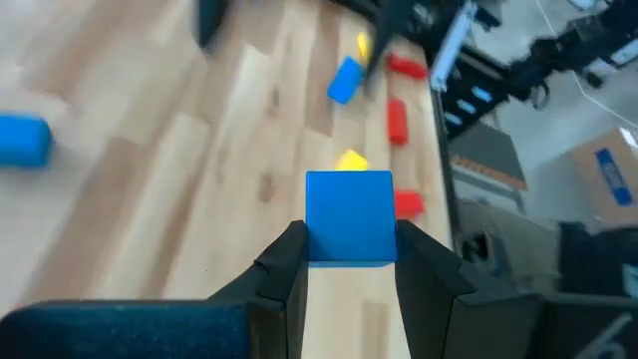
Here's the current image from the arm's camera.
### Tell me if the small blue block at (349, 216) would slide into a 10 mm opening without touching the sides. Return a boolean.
false

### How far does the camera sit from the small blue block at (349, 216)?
The depth is 4.1 in.

